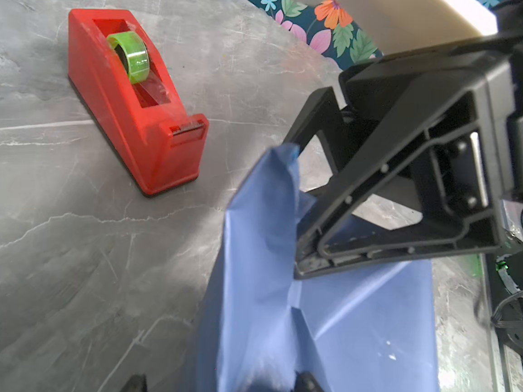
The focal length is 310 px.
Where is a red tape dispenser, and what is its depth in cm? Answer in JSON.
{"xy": [134, 97], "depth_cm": 24.7}
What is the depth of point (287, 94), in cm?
45.7
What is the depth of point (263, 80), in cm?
45.1
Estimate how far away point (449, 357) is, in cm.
31.0
